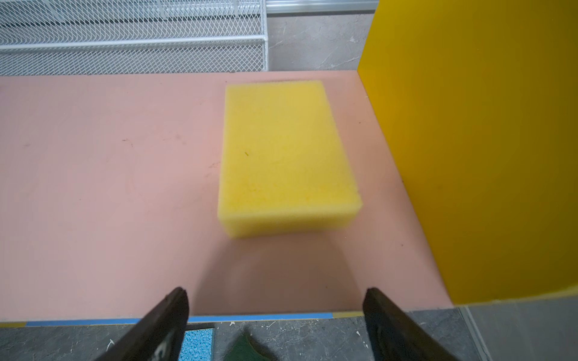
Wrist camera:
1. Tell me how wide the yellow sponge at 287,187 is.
0.068 m
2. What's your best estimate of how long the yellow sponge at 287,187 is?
0.099 m
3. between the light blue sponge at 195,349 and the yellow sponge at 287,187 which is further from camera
The light blue sponge
